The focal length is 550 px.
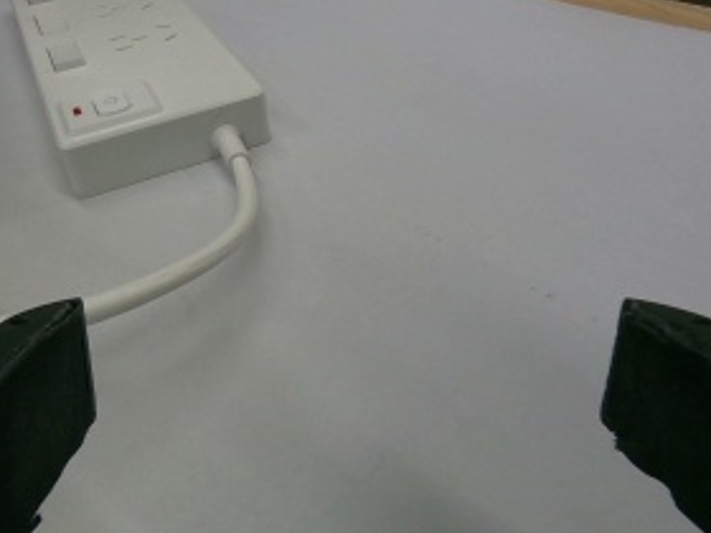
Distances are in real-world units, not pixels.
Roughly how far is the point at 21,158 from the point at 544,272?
0.22 metres

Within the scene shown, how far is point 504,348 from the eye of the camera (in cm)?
17.1

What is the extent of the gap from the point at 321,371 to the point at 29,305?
10.1cm

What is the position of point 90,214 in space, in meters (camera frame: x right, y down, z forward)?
(-0.104, -0.021, 0.207)

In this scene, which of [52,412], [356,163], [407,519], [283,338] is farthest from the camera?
[356,163]

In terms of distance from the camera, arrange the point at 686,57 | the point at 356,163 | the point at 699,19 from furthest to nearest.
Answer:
the point at 699,19 → the point at 686,57 → the point at 356,163

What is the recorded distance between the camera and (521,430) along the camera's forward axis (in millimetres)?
153

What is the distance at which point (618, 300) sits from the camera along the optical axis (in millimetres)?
187

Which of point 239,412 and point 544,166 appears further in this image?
point 544,166

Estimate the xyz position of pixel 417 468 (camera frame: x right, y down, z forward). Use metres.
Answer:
(0.016, 0.052, 0.143)

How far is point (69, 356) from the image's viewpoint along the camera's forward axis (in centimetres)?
7.9

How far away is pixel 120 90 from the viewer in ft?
0.74

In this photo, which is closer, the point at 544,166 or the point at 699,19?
the point at 544,166

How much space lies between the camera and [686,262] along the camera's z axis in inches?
7.87

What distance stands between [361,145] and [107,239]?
113mm

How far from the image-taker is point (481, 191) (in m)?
0.22

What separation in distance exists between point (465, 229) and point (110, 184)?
141 millimetres

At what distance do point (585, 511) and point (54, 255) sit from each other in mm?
185

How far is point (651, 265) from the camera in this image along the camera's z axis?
0.652 ft

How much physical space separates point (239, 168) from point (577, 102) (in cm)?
16.4

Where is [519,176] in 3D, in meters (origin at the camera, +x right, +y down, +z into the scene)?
(0.065, -0.036, 0.231)

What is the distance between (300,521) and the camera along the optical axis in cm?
13.2

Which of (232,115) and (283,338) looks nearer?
(283,338)
